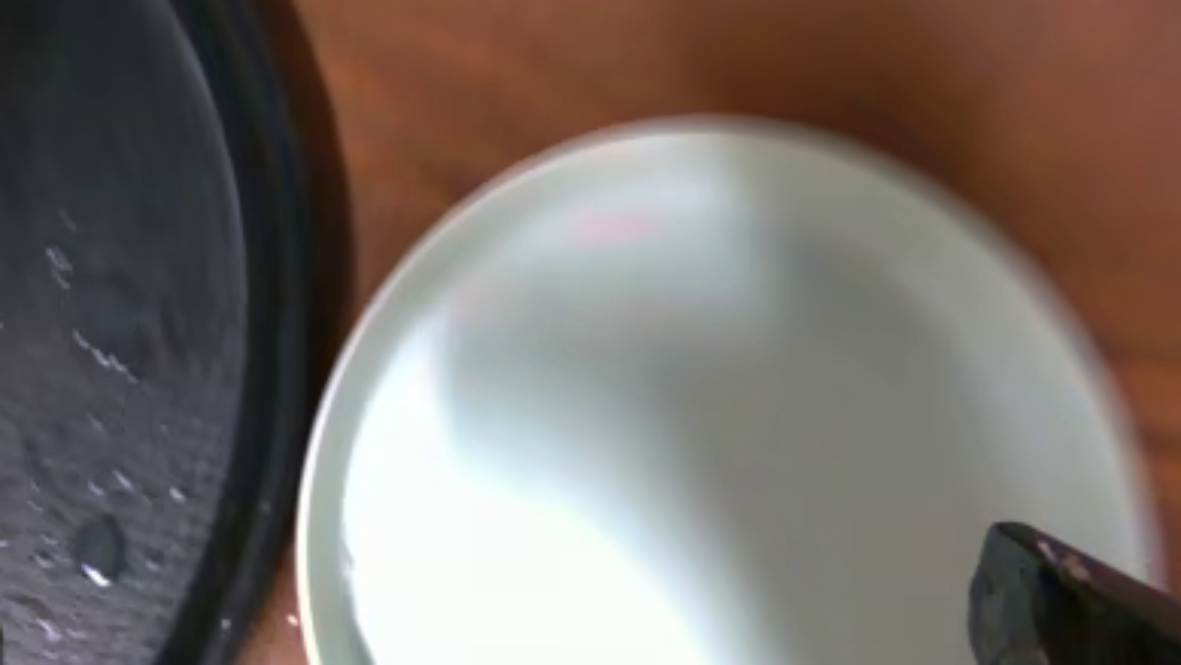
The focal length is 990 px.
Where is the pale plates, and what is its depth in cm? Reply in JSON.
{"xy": [711, 478], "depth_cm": 23.9}
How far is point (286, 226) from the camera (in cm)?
23.9
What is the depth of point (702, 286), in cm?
24.7
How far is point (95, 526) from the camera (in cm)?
22.0
